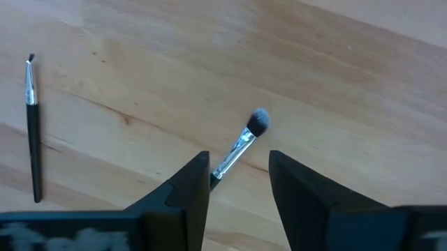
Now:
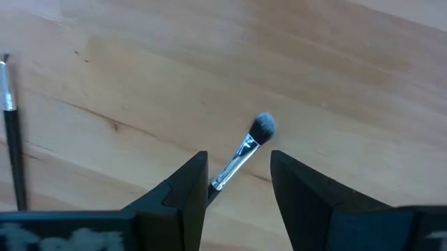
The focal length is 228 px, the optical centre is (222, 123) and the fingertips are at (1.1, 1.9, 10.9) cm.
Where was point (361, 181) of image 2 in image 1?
[350, 173]
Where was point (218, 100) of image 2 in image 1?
[218, 97]
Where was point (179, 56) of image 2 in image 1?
[185, 57]
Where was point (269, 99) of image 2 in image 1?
[264, 97]
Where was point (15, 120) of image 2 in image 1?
[36, 113]
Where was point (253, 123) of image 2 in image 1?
[250, 118]
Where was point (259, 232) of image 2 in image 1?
[257, 220]
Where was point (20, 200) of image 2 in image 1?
[36, 188]
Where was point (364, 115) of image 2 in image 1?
[351, 112]
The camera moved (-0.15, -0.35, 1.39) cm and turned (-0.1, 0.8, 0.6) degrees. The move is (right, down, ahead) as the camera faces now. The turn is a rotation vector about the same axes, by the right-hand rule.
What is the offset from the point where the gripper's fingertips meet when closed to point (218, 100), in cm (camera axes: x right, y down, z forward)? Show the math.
Match in image 1: (218, 97)
Lens distortion: small
With the camera's turn undone = (218, 97) rotated by (0.1, -0.8, -0.6) degrees = (215, 97)
Shift in x = 215 − 218 = -3 px, too small to triangulate
Estimated depth ≈ 11.5 cm
Right of the camera = (x − centre x) × depth / focal length = (218 − 222) × 11.5 / 228 = -0.2 cm
Down from the camera = (y − centre y) × depth / focal length = (100 − 123) × 11.5 / 228 = -1.2 cm
Offset = (right, down, depth) − fingertips = (-0.2, -1.2, 11.5) − (1.1, 1.9, 10.9) = (-1.3, -3.1, 0.6) cm
Between the fingers? no
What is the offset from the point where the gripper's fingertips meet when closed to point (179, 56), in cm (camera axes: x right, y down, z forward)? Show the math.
Match in image 1: (185, 57)
Lens distortion: small
With the camera's turn undone = (185, 57) rotated by (0.1, -0.8, -0.6) degrees = (181, 57)
Shift in x = 181 − 179 = 2 px, too small to triangulate
Estimated depth ≈ 10.8 cm
Right of the camera = (x − centre x) × depth / focal length = (179 − 222) × 10.8 / 228 = -2.0 cm
Down from the camera = (y − centre y) × depth / focal length = (56 − 123) × 10.8 / 228 = -3.2 cm
Offset = (right, down, depth) − fingertips = (-2.0, -3.2, 10.8) − (1.1, 1.9, 10.9) = (-3.1, -5.1, -0.1) cm
Between the fingers? no
